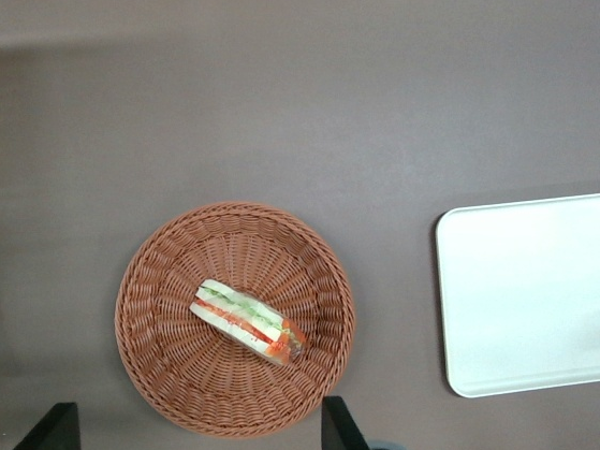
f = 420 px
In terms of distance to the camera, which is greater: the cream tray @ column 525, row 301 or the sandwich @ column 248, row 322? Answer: The cream tray
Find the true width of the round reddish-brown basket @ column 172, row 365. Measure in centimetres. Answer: 29.2 cm
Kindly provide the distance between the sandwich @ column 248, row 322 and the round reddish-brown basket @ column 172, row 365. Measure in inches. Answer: 5.9 in
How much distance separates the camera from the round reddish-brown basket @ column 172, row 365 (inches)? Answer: 21.6 in
